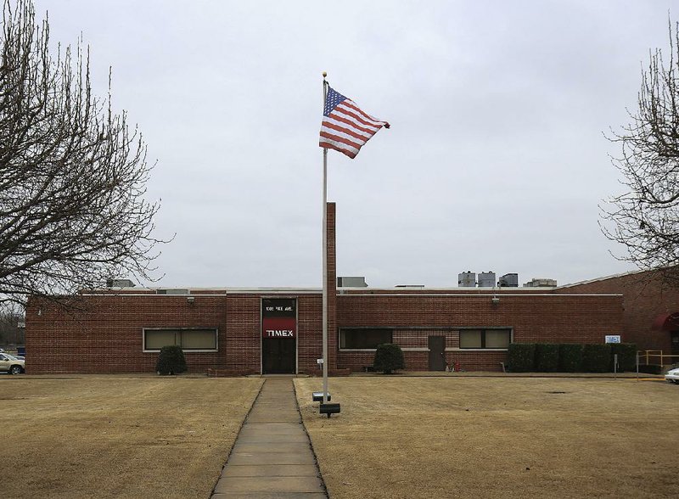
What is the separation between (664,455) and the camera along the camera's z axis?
49.7 feet

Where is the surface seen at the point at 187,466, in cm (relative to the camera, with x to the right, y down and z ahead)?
(-262, 374, 1364)

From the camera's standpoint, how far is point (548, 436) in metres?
17.8

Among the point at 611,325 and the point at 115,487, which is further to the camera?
the point at 611,325

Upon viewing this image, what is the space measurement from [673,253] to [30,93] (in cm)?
1016

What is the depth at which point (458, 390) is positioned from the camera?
31.7 m

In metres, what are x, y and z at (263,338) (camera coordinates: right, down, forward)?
(-4.32, 5.04, 44.94)

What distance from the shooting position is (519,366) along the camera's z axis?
46531mm

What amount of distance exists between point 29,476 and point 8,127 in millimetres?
5627

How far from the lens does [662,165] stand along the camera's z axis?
12812 millimetres

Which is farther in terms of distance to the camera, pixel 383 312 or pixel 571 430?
pixel 383 312

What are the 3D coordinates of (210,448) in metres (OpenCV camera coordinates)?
(-2.55, 3.95, 15.68)

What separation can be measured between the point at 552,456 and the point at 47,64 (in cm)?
1118

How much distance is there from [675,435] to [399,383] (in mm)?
19434

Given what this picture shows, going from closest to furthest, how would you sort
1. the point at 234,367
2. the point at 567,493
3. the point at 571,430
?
1. the point at 567,493
2. the point at 571,430
3. the point at 234,367

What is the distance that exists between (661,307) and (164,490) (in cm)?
4156

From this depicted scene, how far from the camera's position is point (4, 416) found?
22.3 meters

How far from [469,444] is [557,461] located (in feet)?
8.08

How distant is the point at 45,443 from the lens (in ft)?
54.3

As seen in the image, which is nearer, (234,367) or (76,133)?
(76,133)

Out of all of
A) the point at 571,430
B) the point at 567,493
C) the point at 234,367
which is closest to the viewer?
the point at 567,493

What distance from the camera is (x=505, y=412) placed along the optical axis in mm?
22953

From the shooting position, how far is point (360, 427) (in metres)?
19.5
